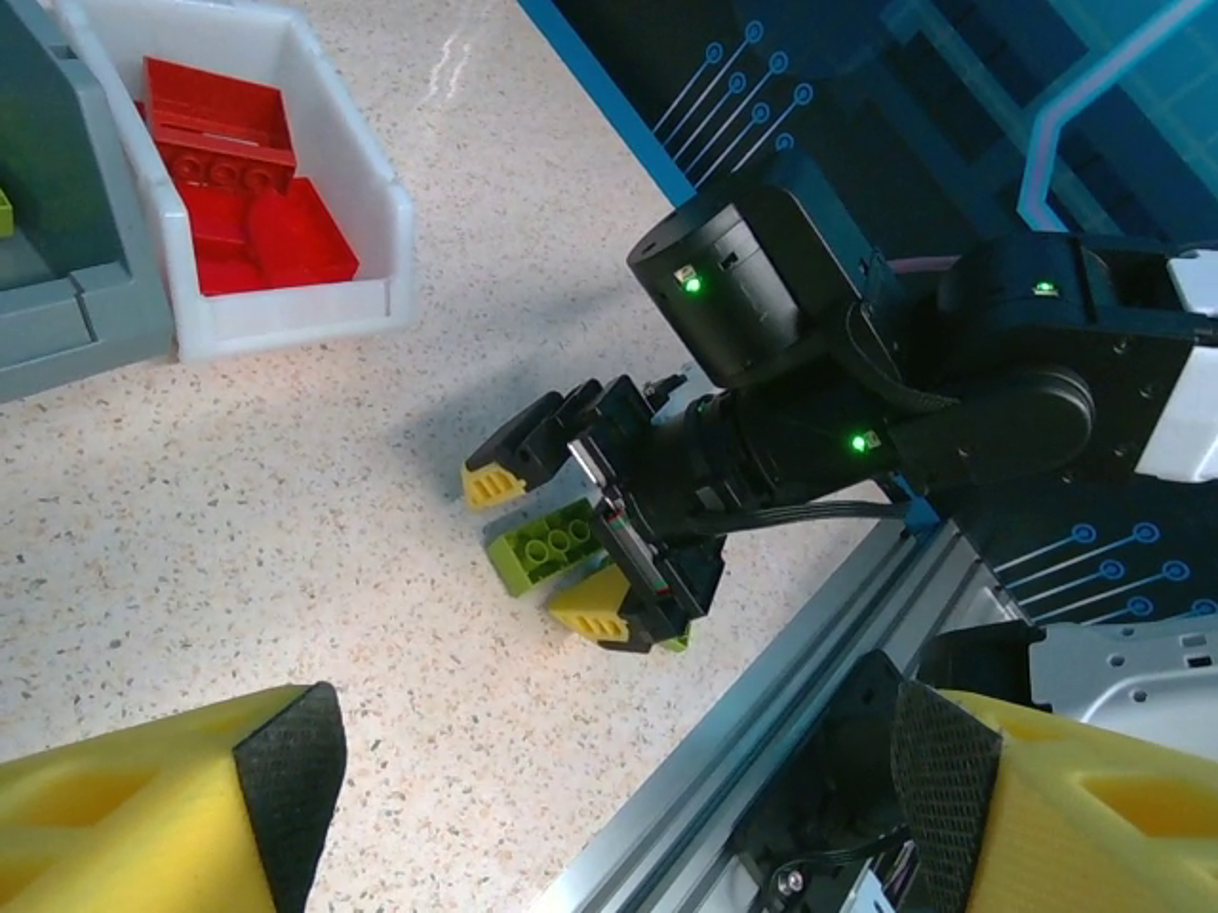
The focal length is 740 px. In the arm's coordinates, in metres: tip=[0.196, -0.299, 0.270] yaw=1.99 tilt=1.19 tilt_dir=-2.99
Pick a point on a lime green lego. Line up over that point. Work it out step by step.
Lime green lego: at (547, 546)
Going straight down, the gripper lands at: (227, 895)
Gap right in the image ≈ 0.106 m
Gap up in the image ≈ 0.167 m
Image right, in the arm's axes = (cos(yaw), sin(yaw)) = (cos(1.99), sin(1.99)) = (-0.407, 0.913)
Image up, in the arm's axes = (-sin(yaw), cos(yaw)) = (-0.913, -0.407)
Move = gap right × image right + gap up × image up = 0.106 × (-0.407, 0.913) + 0.167 × (-0.913, -0.407) = (-0.196, 0.029) m
Target = tip + move = (0.196, -0.299) + (-0.196, 0.029) = (0.000, -0.270) m
Length of the move = √((-0.196)² + 0.029²) = 0.198 m
Lined up already (within 0.02 m)? 0.198 ≥ 0.02, so no
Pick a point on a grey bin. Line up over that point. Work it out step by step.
Grey bin: at (86, 312)
Going straight down, the gripper lands at: (227, 895)
Gap right in the image ≈ -0.119 m
Gap up in the image ≈ 0.185 m
Image right, in the arm's axes = (cos(yaw), sin(yaw)) = (cos(1.99), sin(1.99)) = (-0.407, 0.913)
Image up, in the arm's axes = (-sin(yaw), cos(yaw)) = (-0.913, -0.407)
Move = gap right × image right + gap up × image up = -0.119 × (-0.407, 0.913) + 0.185 × (-0.913, -0.407) = (-0.120, -0.184) m
Target = tip + move = (0.196, -0.299) + (-0.120, -0.184) = (0.076, -0.483) m
Length of the move = √((-0.120)² + (-0.184)²) = 0.220 m
Lined up already (within 0.02 m)? 0.220 ≥ 0.02, so no
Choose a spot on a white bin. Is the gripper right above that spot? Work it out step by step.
White bin: at (242, 38)
Going straight down, the gripper lands at: (227, 895)
Gap right in the image ≈ -0.123 m (measured in the arm's xy plane; from this camera angle, the point appears right of the landing spot)
Gap up in the image ≈ 0.382 m
Image right, in the arm's axes = (cos(yaw), sin(yaw)) = (cos(1.99), sin(1.99)) = (-0.407, 0.913)
Image up, in the arm's axes = (-sin(yaw), cos(yaw)) = (-0.913, -0.407)
Move = gap right × image right + gap up × image up = -0.123 × (-0.407, 0.913) + 0.382 × (-0.913, -0.407) = (-0.299, -0.268) m
Target = tip + move = (0.196, -0.299) + (-0.299, -0.268) = (-0.103, -0.567) m
Length of the move = √((-0.299)² + (-0.268)²) = 0.402 m
Lined up (within 0.02 m)? 0.402 ≥ 0.02, so no
